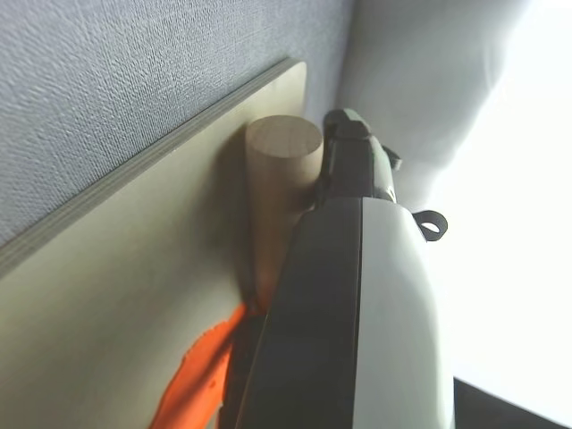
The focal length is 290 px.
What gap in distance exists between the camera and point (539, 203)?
25.1cm

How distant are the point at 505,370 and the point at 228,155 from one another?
0.529 m

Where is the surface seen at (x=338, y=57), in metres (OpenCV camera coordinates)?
(0.020, -0.115, 0.197)

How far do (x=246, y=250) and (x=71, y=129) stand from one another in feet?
0.311

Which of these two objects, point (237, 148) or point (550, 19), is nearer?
point (237, 148)

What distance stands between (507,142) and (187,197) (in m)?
0.241

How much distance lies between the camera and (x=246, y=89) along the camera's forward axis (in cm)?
10.5

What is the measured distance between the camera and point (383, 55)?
20.3 cm

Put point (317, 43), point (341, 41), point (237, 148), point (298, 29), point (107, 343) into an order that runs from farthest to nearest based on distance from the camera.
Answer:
1. point (341, 41)
2. point (317, 43)
3. point (298, 29)
4. point (237, 148)
5. point (107, 343)

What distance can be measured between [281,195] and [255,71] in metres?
0.052

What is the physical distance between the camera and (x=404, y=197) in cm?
27.4

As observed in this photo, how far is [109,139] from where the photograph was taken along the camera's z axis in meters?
0.064

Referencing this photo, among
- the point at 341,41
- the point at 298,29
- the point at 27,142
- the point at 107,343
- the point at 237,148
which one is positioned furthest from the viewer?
the point at 341,41

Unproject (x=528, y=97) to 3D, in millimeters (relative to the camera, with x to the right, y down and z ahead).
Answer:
(155, -90, 199)

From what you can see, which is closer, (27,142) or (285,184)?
(27,142)

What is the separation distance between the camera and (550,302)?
1.060 feet

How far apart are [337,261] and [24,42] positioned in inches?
2.70

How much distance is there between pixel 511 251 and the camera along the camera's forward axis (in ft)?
0.962

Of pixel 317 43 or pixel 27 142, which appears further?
pixel 317 43

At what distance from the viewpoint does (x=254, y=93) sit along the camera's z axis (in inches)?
4.14

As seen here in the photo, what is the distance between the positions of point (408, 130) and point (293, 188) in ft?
0.557

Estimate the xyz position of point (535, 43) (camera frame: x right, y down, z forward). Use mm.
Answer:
(146, -117, 178)

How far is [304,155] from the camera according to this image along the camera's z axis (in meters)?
0.091
